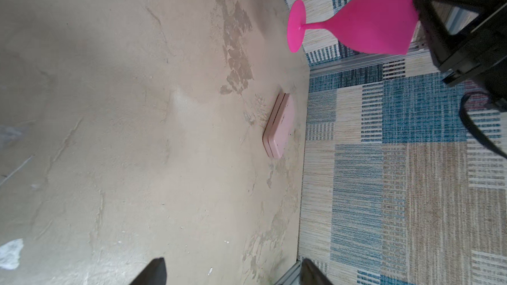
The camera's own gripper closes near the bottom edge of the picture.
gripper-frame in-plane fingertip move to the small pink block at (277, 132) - Right: 9.7 cm and down: 5.0 cm.
